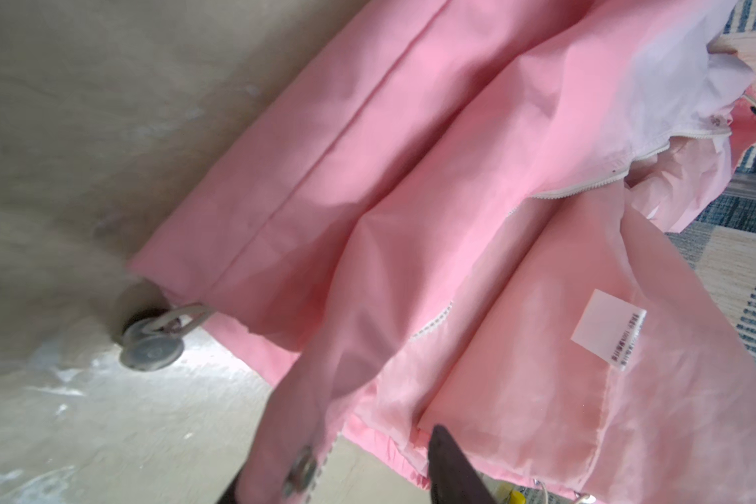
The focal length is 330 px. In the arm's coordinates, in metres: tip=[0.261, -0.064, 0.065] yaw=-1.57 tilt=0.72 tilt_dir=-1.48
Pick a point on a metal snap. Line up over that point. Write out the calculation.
Metal snap: at (302, 469)
Where the gripper would land: (265, 350)
Error right in the picture ~ -0.020 m, after correcting for the viewing angle (in raw pixels, the point is right of the landing spot)
Error up in the picture ~ 0.014 m, after correcting for the viewing angle (in raw pixels, the point is below the landing spot)
Picture right, in the arm's axes = (cos(yaw), sin(yaw)) = (cos(-1.57), sin(-1.57)) = (0.001, -1.000)
Picture up, in the arm's axes = (-sin(yaw), cos(yaw)) = (1.000, 0.001)
Move = error right * picture right + error up * picture up = -0.020 * (0.001, -1.000) + 0.014 * (1.000, 0.001) = (0.014, 0.020) m
Target = tip + move = (0.261, -0.064) + (0.014, 0.020) = (0.275, -0.044) m
Length of the move = sqrt(0.014**2 + 0.020**2) = 0.024 m
Lined up already (within 0.02 m)? 0.024 >= 0.02, so no
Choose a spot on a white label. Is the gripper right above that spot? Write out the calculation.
White label: at (609, 329)
Where the gripper would land: (265, 350)
Error right in the picture ~ 0.174 m
Error up in the picture ~ -0.031 m, after correcting for the viewing angle (in raw pixels, the point is above the landing spot)
Picture right, in the arm's axes = (cos(yaw), sin(yaw)) = (cos(-1.57), sin(-1.57)) = (0.001, -1.000)
Picture up, in the arm's axes = (-sin(yaw), cos(yaw)) = (1.000, 0.001)
Move = error right * picture right + error up * picture up = 0.174 * (0.001, -1.000) + (-0.031) * (1.000, 0.001) = (-0.031, -0.174) m
Target = tip + move = (0.261, -0.064) + (-0.031, -0.174) = (0.230, -0.238) m
Length of the move = sqrt((-0.031)**2 + (-0.174)**2) = 0.177 m
Lined up (within 0.02 m)? 0.177 >= 0.02, so no
